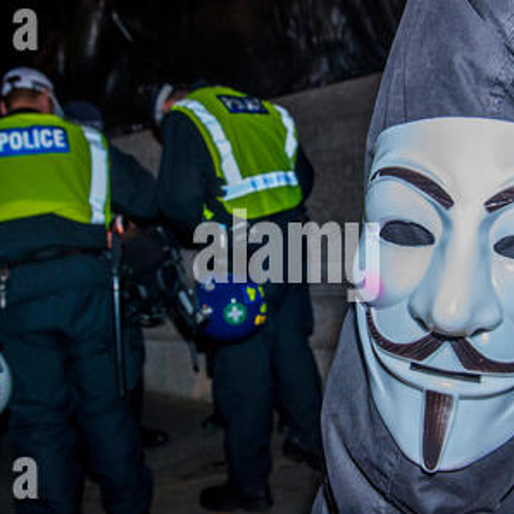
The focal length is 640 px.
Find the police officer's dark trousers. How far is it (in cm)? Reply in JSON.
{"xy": [69, 387], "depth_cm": 230.8}
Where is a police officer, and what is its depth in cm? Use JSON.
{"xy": [43, 285], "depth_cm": 217.5}
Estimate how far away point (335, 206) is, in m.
3.213
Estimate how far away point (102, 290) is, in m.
2.318
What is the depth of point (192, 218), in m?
2.408
